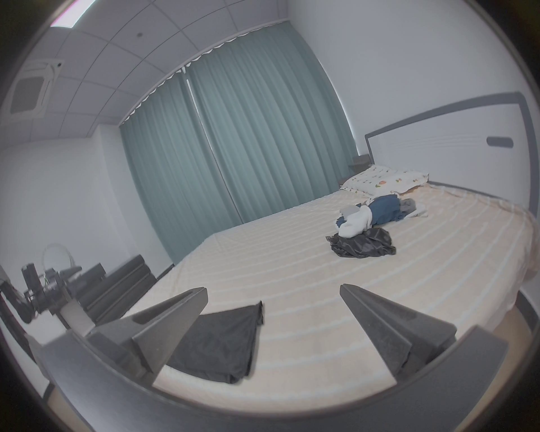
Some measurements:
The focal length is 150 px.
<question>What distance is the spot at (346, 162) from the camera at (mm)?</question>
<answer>Around 1616 mm.</answer>
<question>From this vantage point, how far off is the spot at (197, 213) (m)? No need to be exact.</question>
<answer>Around 1.98 m.</answer>
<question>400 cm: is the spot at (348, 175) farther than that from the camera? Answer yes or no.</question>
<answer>No.</answer>
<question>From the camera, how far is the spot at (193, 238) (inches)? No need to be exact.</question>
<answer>Around 83 in.</answer>
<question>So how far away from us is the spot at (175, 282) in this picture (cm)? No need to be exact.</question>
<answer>Around 78 cm.</answer>
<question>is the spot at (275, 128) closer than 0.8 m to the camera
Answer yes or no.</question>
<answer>No.</answer>
